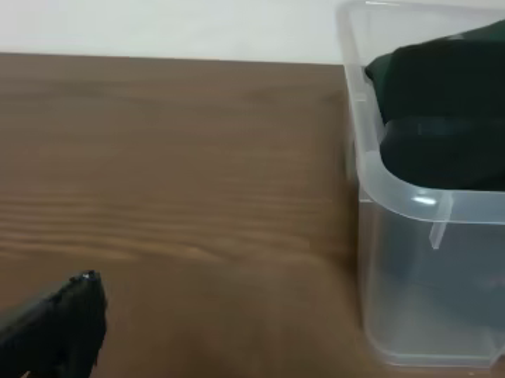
the black garment at [495, 128] observed depth: 10 inches
L/R of the container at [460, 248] w.r.t. gripper: right
gripper lateral delta to the black garment at [495, 128]: right: 4 inches
